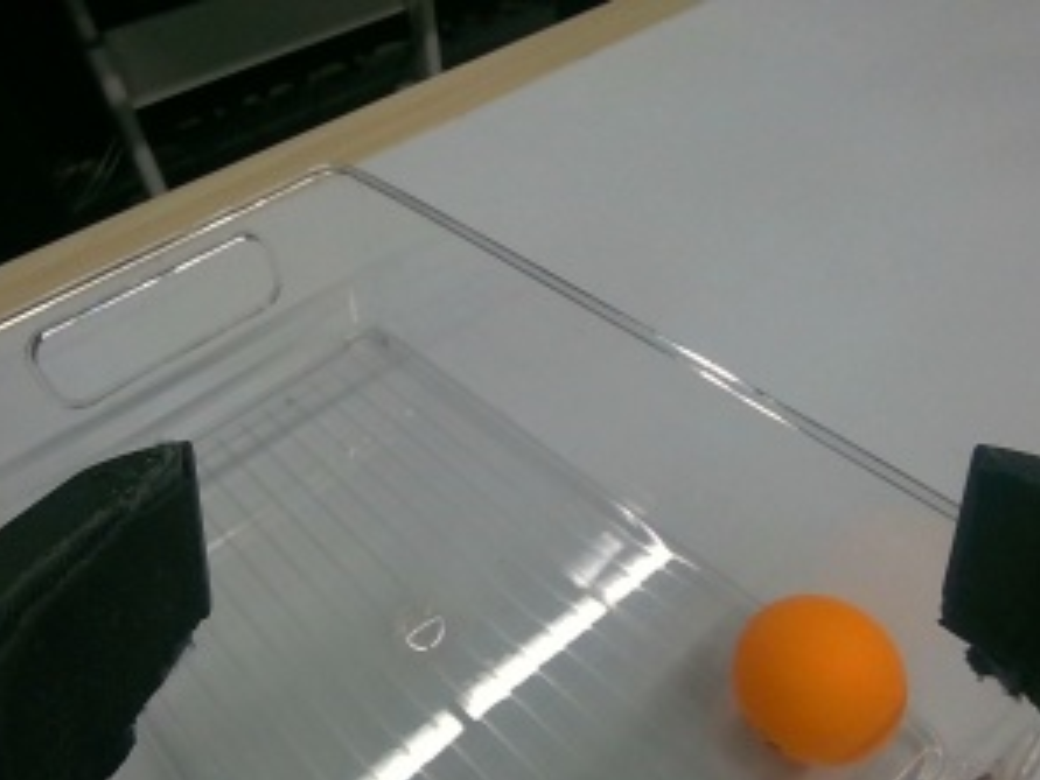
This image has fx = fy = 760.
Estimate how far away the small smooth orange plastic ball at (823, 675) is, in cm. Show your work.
Real size ≈ 3.8 cm
Opposite edges: (764, 735), (875, 624)
Size in the image = sqrt((875 - 764)^2 + (735 - 624)^2) = 157 px
Distance from the camera = focal length * real size / size in the image = 760 * 3.8 / 157 = 18.4 cm
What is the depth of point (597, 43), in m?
0.572
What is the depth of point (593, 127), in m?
0.446
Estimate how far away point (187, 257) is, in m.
0.379
